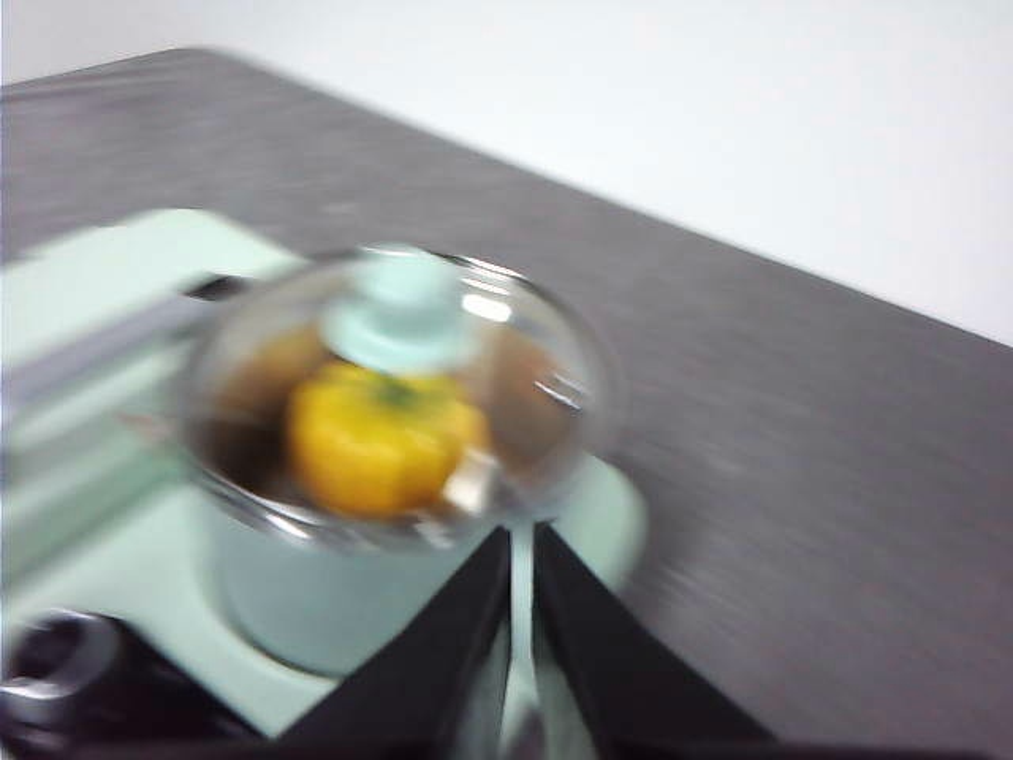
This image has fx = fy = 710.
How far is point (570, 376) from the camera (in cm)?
26.4
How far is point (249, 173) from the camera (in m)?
0.696
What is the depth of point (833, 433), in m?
0.489
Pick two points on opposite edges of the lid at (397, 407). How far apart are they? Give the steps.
Real size ≈ 9.8 cm
Edges: (397, 244), (397, 537)
Apparent size = 537 - 244 = 293 px
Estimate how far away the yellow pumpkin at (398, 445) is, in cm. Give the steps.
Real size ≈ 7.6 cm
Edges: (287, 430), (463, 455)
Apparent size = √((463 - 287)² + (455 - 430)²) = 178 px
Depth = focal length × real size / apparent size = 710 × 7.6 / 178 = 30.3 cm
